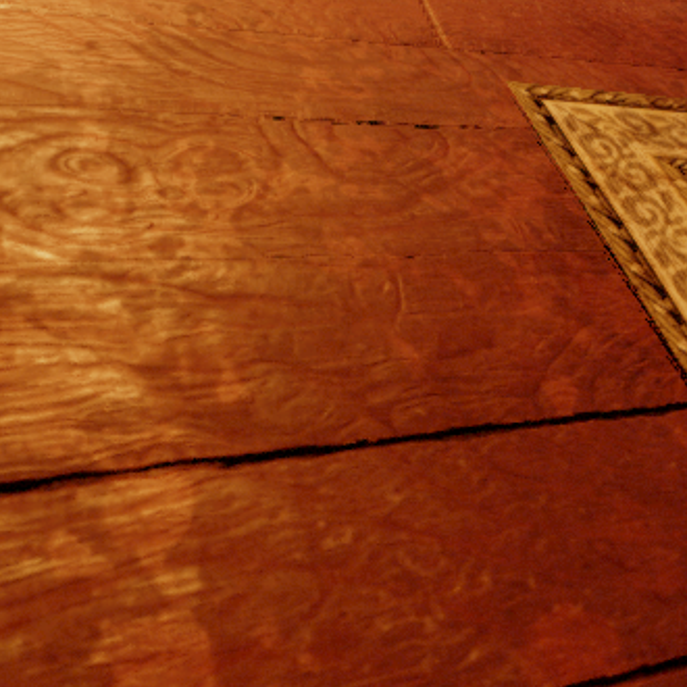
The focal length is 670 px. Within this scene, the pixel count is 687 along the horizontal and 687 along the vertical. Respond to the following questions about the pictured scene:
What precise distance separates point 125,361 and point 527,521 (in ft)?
1.30

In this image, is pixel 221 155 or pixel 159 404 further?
pixel 221 155

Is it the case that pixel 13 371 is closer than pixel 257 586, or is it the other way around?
pixel 257 586

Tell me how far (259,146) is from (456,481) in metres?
0.49

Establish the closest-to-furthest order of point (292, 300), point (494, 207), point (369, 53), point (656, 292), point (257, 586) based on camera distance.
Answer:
point (257, 586), point (292, 300), point (656, 292), point (494, 207), point (369, 53)

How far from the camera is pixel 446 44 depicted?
113 centimetres

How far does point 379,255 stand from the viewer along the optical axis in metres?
0.78

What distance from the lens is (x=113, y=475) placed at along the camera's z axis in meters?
0.54

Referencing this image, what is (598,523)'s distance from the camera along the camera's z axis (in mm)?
614

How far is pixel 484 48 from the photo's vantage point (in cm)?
115

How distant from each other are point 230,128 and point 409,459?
1.64 ft

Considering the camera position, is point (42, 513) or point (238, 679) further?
point (42, 513)

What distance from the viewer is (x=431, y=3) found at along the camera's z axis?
3.97 feet

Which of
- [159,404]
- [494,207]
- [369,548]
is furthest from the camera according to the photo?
[494,207]

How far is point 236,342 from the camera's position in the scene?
654mm

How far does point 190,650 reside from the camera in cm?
47

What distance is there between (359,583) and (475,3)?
112 cm

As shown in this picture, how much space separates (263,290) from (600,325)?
40cm

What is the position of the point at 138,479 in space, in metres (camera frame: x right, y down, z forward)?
(-0.17, 0.11, 0.55)

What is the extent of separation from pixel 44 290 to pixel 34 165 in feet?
0.60

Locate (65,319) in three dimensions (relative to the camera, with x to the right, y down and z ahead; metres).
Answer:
(-0.26, -0.02, 0.63)

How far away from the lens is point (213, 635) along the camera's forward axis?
1.59 ft

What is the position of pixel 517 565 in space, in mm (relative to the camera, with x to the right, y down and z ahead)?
(151, 194, 570)
